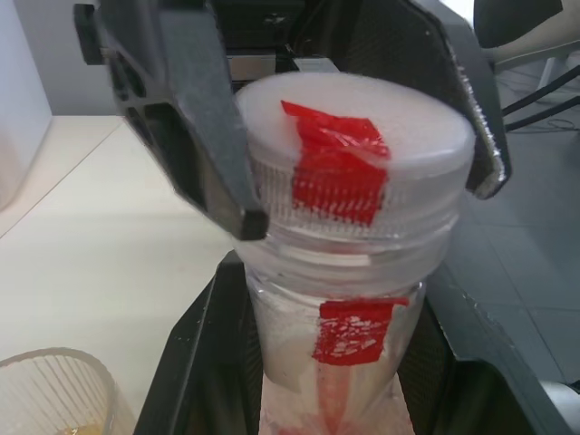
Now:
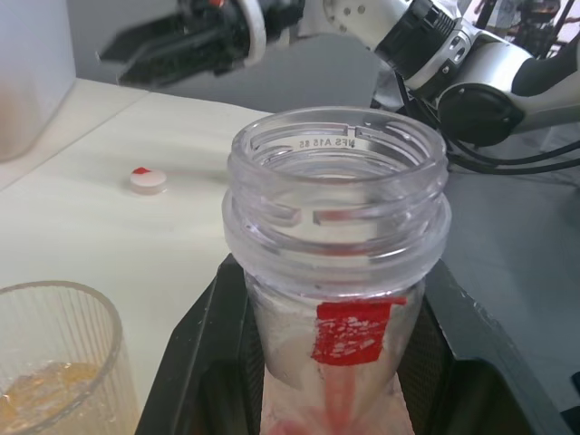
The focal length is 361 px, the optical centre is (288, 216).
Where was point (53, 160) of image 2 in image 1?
[40, 206]
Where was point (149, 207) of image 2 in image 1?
[143, 237]
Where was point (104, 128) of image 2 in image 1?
[87, 162]
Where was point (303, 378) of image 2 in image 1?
on the gripper
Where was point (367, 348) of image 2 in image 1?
on the gripper
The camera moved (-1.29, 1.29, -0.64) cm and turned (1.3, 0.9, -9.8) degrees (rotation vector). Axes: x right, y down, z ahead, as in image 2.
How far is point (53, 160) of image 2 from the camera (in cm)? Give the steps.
In image 1: (40, 206)
Lens distortion: small
With the camera's turn undone = (40, 206) rotated by (-1.3, -0.9, 9.8) degrees = (37, 171)
Shift in x = 37 - 53 = -16 px
Pixels from centre = 37 - 288 = -251 px
Depth = (focal length * move right - pixels from centre * move ahead) / shift = (361 * (-1.29) - (-251) * (-0.64)) / (-16) = (-465.69 - 160.64) / (-16) = -626.33 / (-16) = 39.1 cm
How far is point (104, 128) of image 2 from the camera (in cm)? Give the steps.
In image 1: (87, 162)
Lens distortion: small
With the camera's turn undone = (87, 162) rotated by (-1.3, -0.9, 9.8) degrees = (92, 136)
Shift in x = 92 - 104 = -12 px
Pixels from centre = 92 - 288 = -196 px
Depth = (focal length * move right - pixels from centre * move ahead) / shift = (361 * (-1.29) - (-196) * (-0.64)) / (-12) = (-465.69 - 125.44) / (-12) = -591.13 / (-12) = 49.3 cm
